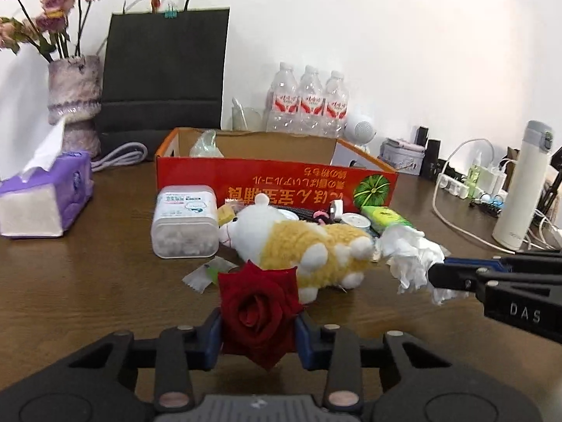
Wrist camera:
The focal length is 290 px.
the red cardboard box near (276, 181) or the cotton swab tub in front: cotton swab tub
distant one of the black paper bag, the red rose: black paper bag
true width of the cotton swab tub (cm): 6.0
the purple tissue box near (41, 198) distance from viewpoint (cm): 24.4
